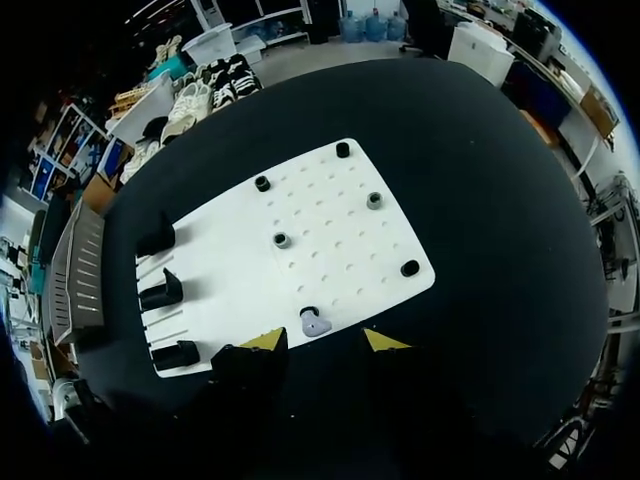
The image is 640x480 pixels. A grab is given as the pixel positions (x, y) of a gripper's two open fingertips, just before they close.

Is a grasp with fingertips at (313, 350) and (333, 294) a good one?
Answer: Yes

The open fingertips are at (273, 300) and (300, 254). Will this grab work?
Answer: No

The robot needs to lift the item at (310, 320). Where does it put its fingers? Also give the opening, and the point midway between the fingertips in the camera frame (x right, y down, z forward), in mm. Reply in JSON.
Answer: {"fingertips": [[306, 343], [332, 300]], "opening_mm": 36, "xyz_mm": [-4, 50, 143]}

